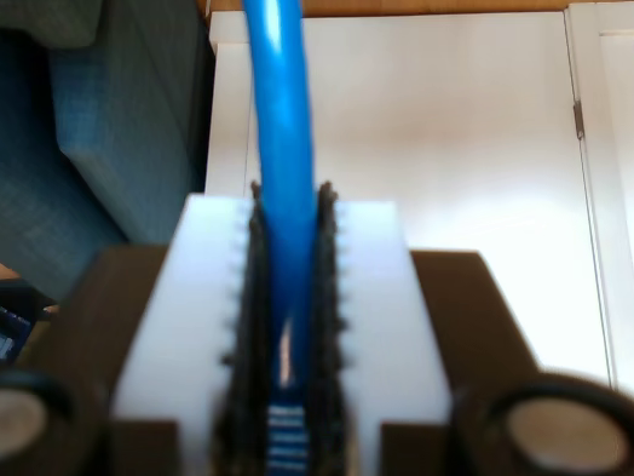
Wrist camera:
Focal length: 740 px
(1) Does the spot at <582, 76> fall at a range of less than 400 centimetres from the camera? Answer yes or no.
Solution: yes
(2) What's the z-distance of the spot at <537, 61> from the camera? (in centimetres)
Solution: 195.8 centimetres
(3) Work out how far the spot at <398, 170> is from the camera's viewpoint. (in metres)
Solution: 1.892 metres
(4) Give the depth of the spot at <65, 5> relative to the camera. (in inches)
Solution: 40.4 inches
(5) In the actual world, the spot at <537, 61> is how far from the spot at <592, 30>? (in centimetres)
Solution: 16.4 centimetres
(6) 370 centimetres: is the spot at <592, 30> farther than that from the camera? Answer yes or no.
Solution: no
